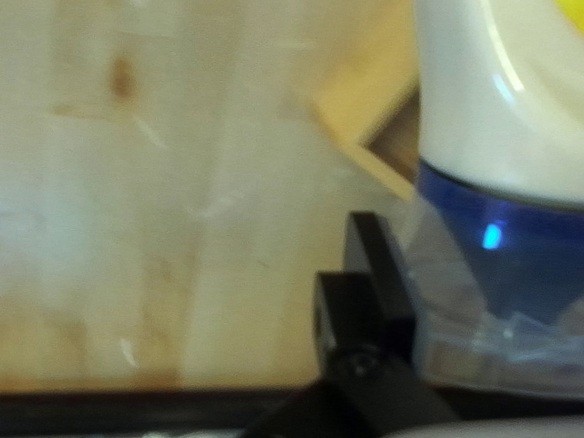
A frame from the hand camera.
Looking at this photo, what's the depth of pixel (x=359, y=298)? Use mm. Answer in a sentence.
As far as I can tell, pixel (x=359, y=298) is 134 mm from the camera.
How far is pixel (x=302, y=125) from where the picture was taken? Use mm. Answer in a sentence.
Pixel (x=302, y=125) has a depth from the camera of 389 mm.
Please estimate how far pixel (x=337, y=410) lies from pixel (x=359, y=298). Use mm. Answer in a sentence.
The segment joining pixel (x=337, y=410) and pixel (x=359, y=298) has a length of 30 mm.
What's the as-the-crow-flies distance from pixel (x=206, y=364) to pixel (x=302, y=125)? Use mm. Answer in a sentence.
A straight line from pixel (x=206, y=364) to pixel (x=302, y=125) would be 161 mm long.
Need depth of pixel (x=337, y=410) from the camera. Use mm. Answer in a sentence.
In camera coordinates, pixel (x=337, y=410) has a depth of 107 mm.
